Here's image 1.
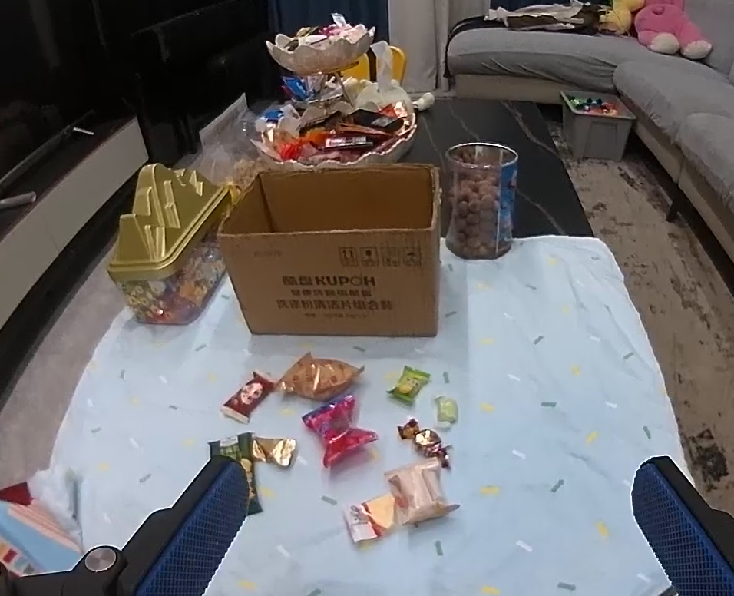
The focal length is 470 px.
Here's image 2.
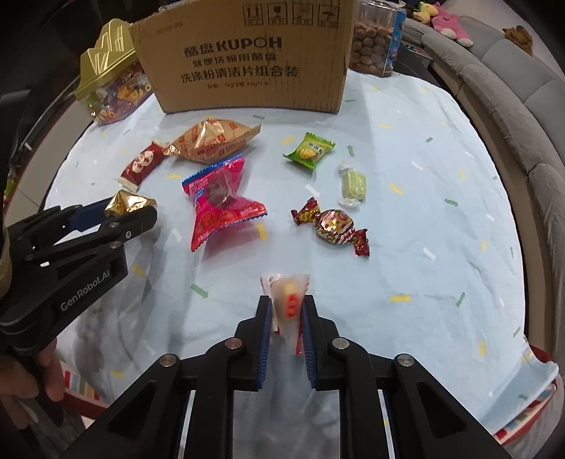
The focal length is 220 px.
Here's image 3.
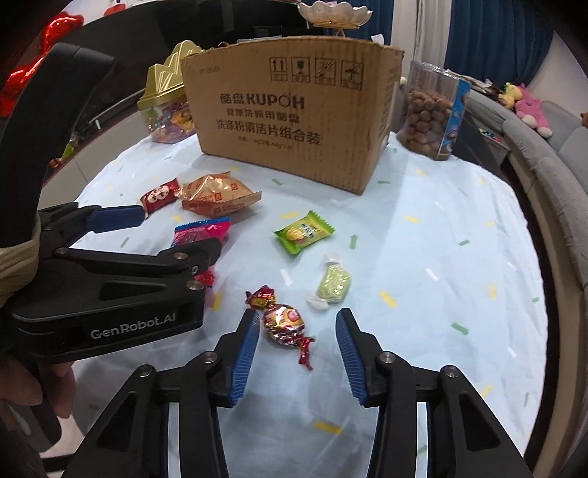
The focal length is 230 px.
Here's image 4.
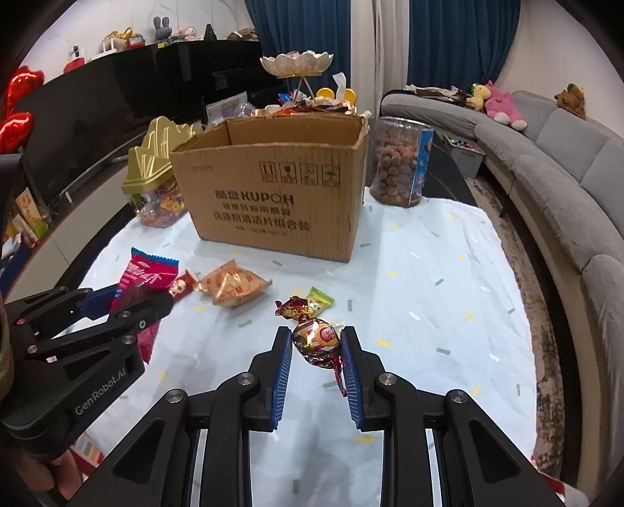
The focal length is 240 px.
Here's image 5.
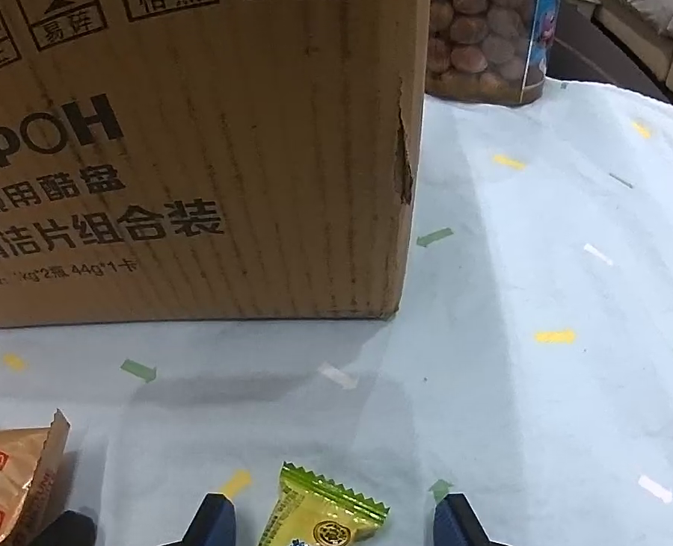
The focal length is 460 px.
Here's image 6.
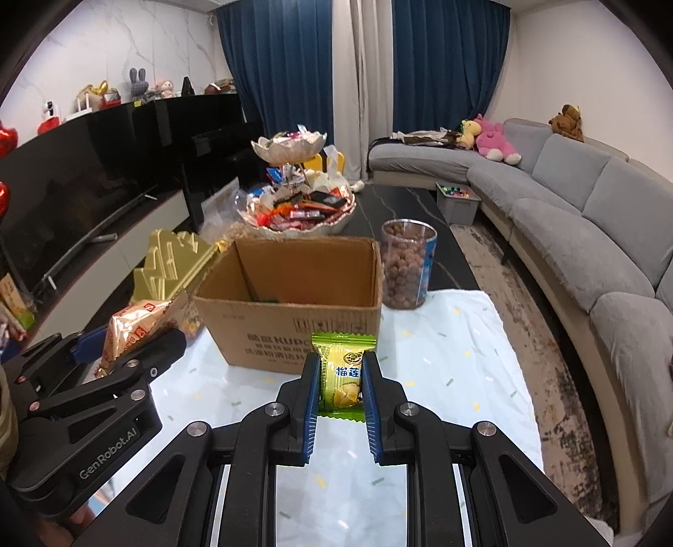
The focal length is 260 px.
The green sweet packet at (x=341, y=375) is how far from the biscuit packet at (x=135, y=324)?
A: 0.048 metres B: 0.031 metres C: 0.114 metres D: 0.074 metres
C

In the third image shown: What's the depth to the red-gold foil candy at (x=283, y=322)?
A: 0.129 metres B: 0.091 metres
A

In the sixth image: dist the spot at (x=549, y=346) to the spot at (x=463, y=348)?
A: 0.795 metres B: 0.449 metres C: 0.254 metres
A

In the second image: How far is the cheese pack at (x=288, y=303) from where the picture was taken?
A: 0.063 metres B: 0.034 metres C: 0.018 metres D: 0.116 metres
D

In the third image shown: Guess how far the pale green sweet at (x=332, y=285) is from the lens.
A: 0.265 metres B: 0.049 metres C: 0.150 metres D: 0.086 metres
C

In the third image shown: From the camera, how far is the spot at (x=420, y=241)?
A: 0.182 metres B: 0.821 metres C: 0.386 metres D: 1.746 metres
A

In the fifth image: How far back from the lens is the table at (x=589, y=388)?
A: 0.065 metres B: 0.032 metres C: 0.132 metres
C

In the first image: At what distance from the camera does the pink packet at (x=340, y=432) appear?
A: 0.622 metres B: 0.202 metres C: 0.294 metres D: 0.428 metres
D

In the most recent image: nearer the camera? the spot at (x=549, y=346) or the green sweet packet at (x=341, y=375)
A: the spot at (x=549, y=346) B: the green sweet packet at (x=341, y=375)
B

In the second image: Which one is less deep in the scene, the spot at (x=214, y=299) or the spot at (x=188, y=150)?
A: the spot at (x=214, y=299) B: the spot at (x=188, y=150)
A

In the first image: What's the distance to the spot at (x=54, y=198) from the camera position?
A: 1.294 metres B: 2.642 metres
A

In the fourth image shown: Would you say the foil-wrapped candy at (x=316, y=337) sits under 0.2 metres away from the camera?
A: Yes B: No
A

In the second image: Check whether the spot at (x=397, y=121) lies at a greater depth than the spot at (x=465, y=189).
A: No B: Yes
B

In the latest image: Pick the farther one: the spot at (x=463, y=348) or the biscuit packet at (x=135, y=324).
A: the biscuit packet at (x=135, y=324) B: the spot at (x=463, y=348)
B

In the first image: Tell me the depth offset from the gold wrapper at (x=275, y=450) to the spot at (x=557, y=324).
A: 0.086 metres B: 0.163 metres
A

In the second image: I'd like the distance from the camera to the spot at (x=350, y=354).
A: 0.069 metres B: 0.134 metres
A

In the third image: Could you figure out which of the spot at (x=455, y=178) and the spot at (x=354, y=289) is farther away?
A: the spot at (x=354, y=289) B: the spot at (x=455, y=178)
B

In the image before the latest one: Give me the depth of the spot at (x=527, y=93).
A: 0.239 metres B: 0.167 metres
A

